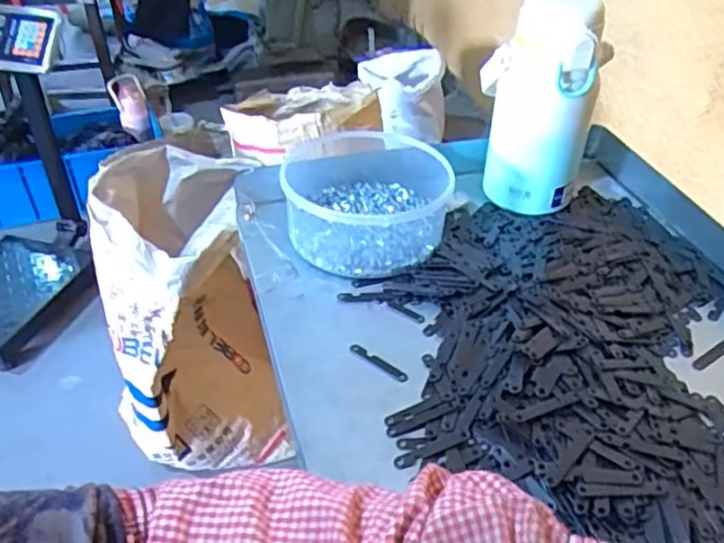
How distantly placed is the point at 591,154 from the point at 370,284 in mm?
334

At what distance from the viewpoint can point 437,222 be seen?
24.01 inches

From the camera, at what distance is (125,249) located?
1.079 meters

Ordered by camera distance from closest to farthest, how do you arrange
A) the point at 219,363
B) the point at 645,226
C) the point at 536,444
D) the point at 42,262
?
the point at 536,444
the point at 645,226
the point at 219,363
the point at 42,262

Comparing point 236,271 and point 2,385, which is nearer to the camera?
point 236,271

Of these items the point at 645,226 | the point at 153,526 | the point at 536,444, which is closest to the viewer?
the point at 153,526

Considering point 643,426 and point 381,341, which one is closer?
point 643,426

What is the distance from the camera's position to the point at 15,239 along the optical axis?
1.876m

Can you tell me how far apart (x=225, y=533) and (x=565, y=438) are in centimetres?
22.1

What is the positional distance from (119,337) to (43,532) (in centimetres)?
89.1

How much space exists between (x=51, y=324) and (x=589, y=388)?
1578 millimetres

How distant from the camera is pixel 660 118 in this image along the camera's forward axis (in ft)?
5.595

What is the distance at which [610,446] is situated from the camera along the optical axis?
41.0 cm

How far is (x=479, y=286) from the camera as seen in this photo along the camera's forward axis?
0.546 m

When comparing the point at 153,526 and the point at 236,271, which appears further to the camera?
the point at 236,271

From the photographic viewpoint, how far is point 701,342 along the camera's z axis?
20.06 inches

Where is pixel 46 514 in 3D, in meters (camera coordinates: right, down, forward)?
(-0.135, 0.104, 0.289)

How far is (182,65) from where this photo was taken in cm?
260.1

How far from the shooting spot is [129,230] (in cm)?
109.2

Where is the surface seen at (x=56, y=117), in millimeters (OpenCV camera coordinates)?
(-979, -494, 2163)

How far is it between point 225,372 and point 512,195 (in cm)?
86.1

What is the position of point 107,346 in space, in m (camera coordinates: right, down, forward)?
(-0.612, 0.181, 1.622)

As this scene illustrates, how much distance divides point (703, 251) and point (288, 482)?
44.9 centimetres
